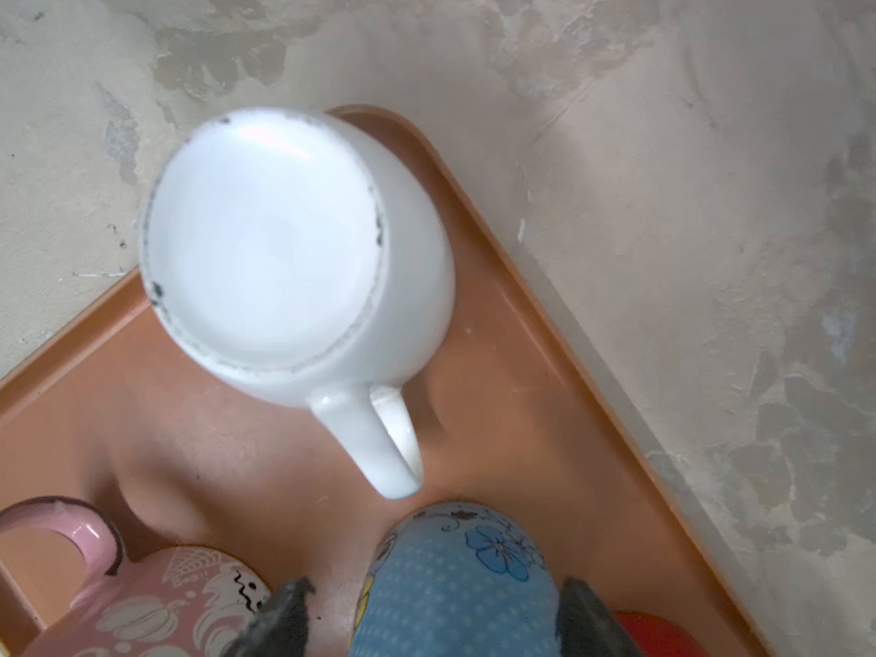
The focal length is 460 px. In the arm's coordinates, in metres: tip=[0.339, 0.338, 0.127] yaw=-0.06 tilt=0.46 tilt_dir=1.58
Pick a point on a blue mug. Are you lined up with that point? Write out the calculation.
Blue mug: pixel (452, 643)
Going straight down, the gripper lands at: (435, 475)
Gap right in the image ~ 0.005 m
Gap up in the image ~ -0.023 m
Image right, in the arm's axes = (cos(yaw), sin(yaw)) = (cos(-0.06), sin(-0.06)) = (0.998, -0.060)
Image up, in the arm's axes = (-sin(yaw), cos(yaw)) = (0.060, 0.998)
Move = gap right * image right + gap up * image up = 0.005 * (0.998, -0.060) + (-0.023) * (0.060, 0.998) = (0.004, -0.023) m
Goal = tip + move = (0.339, 0.338) + (0.004, -0.023) = (0.343, 0.315) m
Distance to move = sqrt(0.004**2 + (-0.023)**2) = 0.023 m
Lined up (within 0.02 m)? 0.023 >= 0.02, so no
